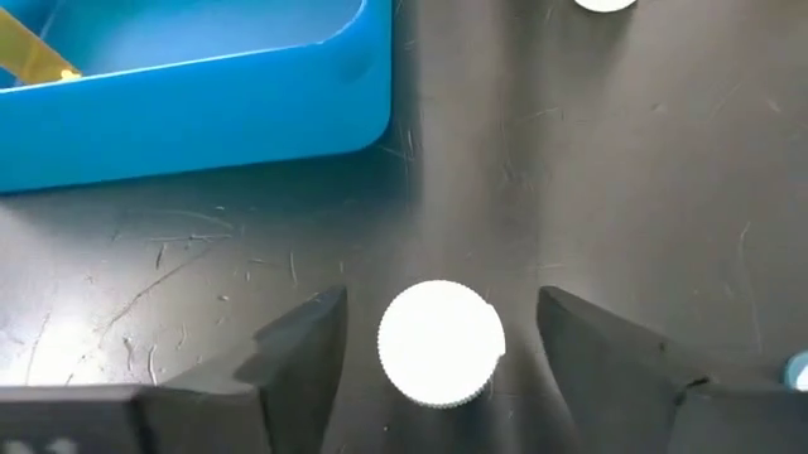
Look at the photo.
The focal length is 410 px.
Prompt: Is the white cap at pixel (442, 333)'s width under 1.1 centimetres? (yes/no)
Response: No

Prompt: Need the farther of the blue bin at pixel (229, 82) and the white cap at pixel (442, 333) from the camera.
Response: blue bin

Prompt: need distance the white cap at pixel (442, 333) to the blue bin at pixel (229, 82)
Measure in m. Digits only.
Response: 0.113

